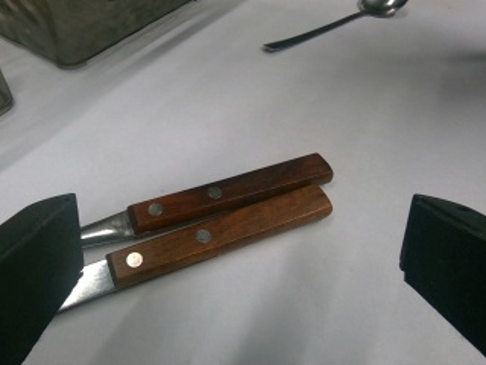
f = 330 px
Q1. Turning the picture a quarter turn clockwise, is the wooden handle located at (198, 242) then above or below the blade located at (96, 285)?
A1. below

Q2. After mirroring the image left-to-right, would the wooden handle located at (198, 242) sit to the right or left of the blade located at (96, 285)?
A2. left

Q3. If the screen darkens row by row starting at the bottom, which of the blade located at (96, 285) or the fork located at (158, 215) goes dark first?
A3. the blade

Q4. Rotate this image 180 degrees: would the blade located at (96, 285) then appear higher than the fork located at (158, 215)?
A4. yes

